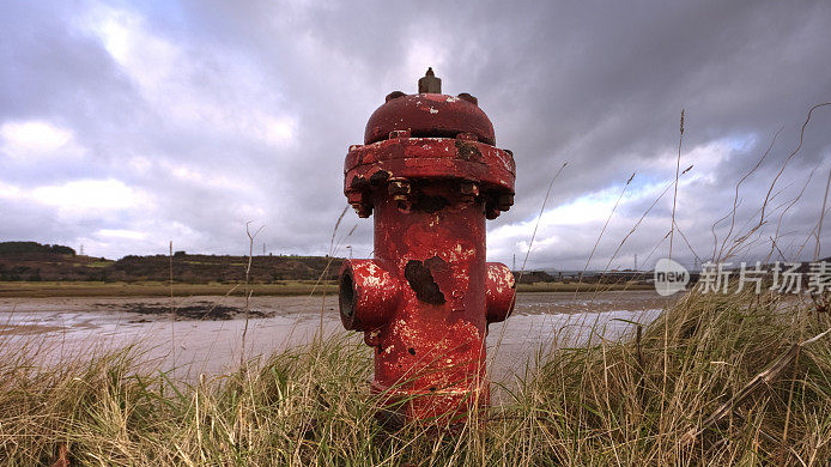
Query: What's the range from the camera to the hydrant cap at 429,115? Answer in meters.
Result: 1.087 m
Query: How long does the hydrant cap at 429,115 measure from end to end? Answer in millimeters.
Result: 250 mm
